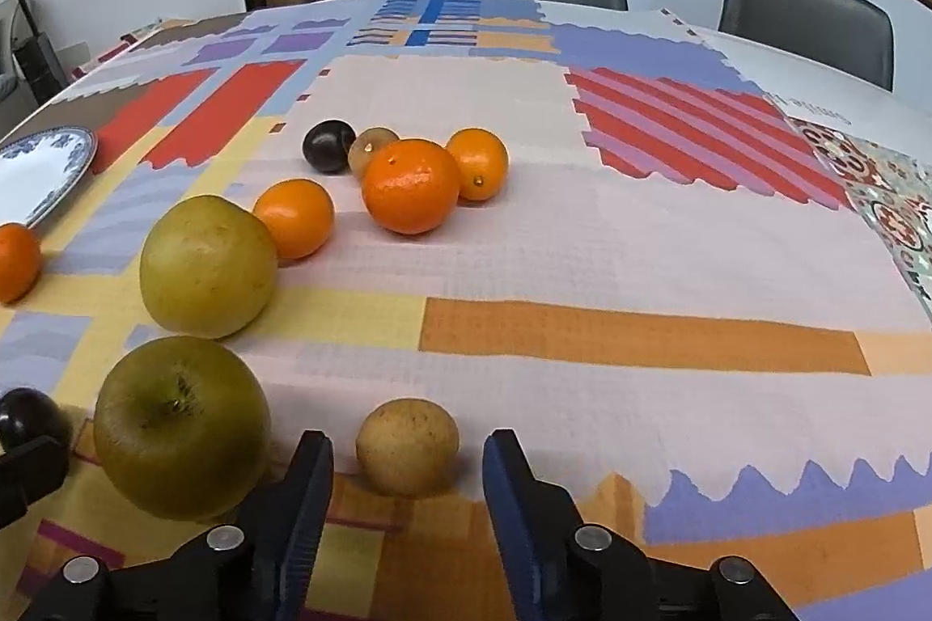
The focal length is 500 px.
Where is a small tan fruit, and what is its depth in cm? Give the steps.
Pixel: (408, 445)
Edge pixels: (355, 448), (460, 448)
Apparent size = 460 - 355 = 105 px
Real size ~ 2.7 cm
Distance = focal length * real size / apparent size = 500 * 2.7 / 105 = 12.9 cm
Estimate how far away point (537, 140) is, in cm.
26.0
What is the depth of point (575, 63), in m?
0.355
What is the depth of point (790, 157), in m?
0.256
